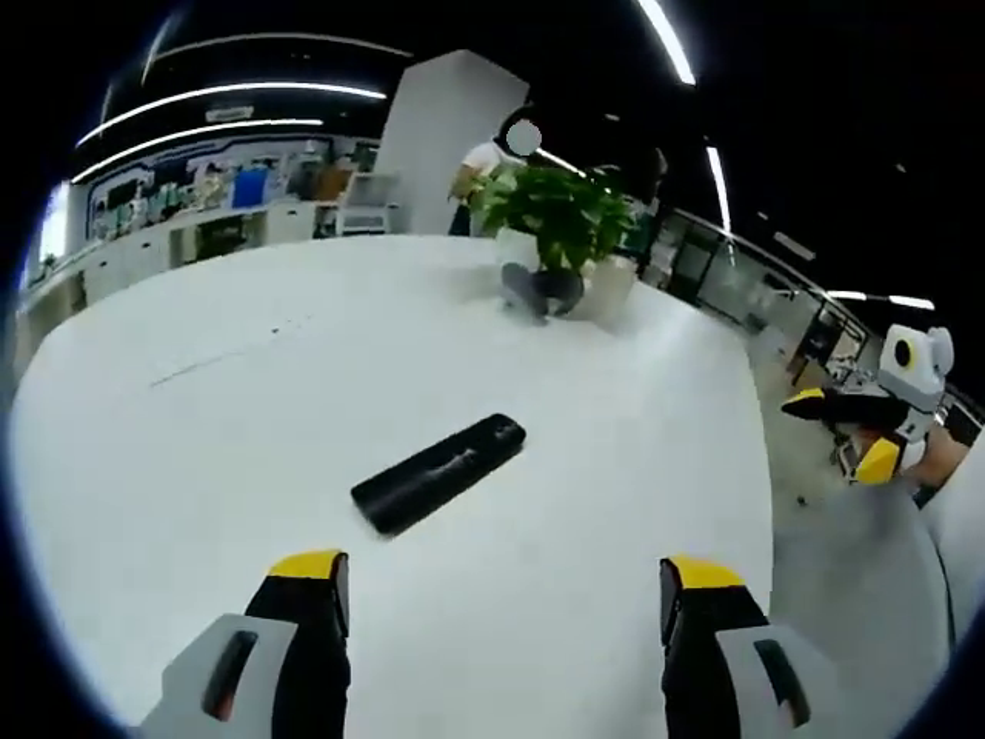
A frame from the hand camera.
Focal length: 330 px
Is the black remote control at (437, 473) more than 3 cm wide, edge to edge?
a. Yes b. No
a
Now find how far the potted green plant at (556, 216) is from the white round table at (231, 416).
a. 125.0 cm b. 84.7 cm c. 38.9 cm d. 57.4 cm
d
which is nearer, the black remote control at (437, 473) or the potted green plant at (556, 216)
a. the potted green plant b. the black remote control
b
